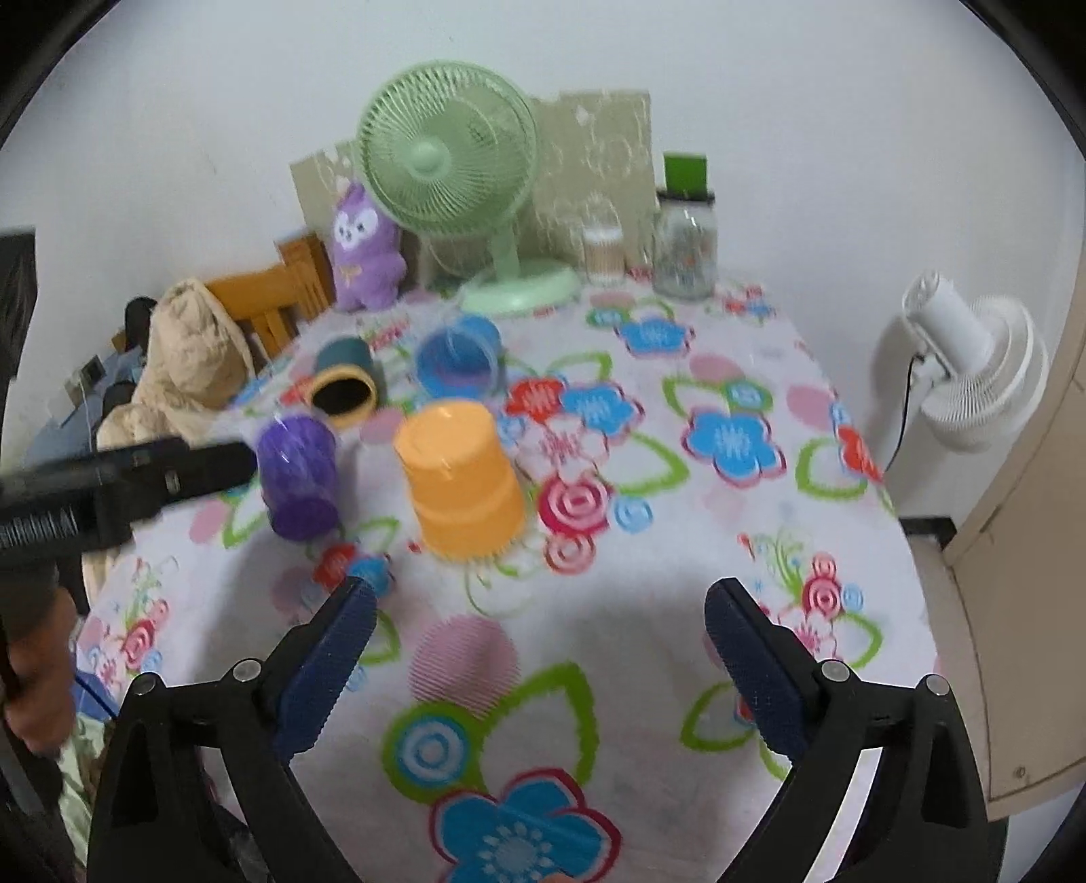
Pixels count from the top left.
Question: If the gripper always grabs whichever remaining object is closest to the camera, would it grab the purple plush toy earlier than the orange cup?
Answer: No

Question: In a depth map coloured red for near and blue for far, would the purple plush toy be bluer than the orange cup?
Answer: Yes

